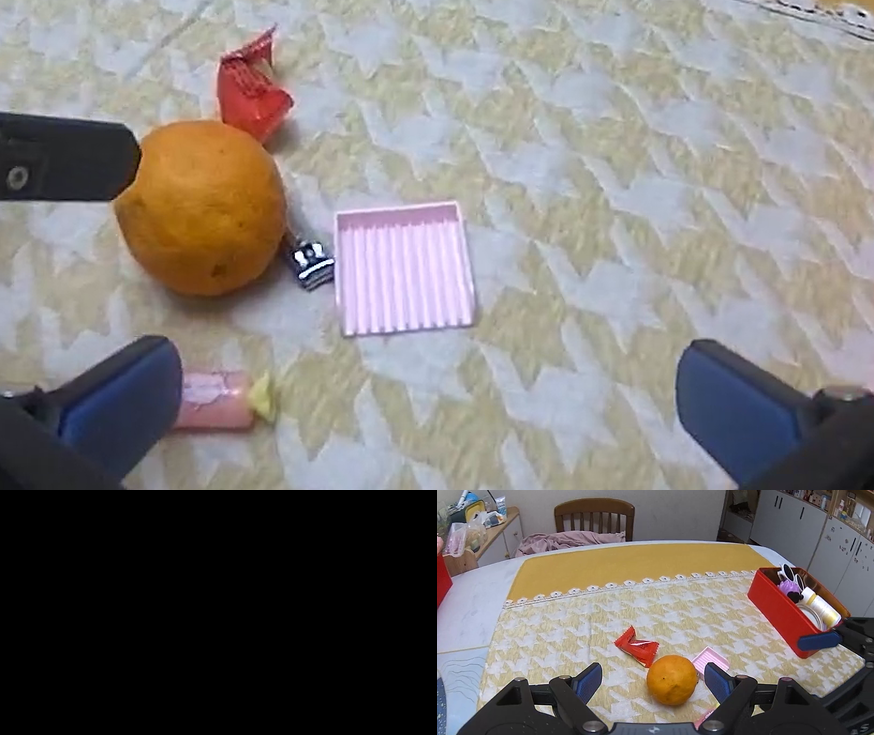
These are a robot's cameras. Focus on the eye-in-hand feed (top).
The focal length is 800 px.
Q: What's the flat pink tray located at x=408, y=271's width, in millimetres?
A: 45 millimetres
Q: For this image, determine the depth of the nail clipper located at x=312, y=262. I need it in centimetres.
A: 25.5 centimetres
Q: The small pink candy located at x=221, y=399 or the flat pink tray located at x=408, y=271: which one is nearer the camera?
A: the small pink candy
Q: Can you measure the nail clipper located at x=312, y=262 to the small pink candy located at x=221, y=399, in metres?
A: 0.058 metres
